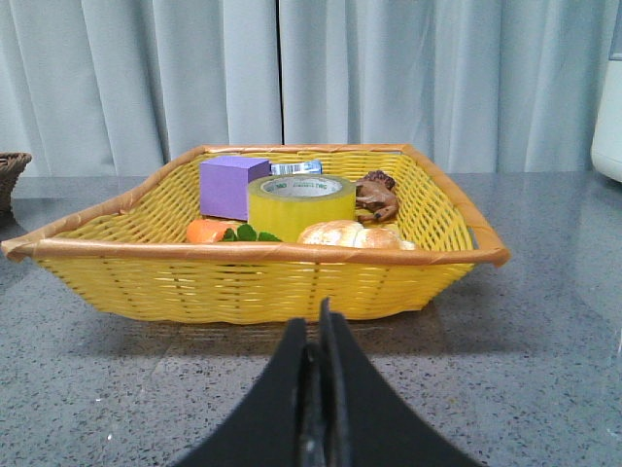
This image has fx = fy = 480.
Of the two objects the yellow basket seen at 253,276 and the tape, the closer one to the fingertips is the yellow basket.
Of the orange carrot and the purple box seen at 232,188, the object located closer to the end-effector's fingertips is the orange carrot.
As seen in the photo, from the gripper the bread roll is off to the right.
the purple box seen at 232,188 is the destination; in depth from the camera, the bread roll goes farther
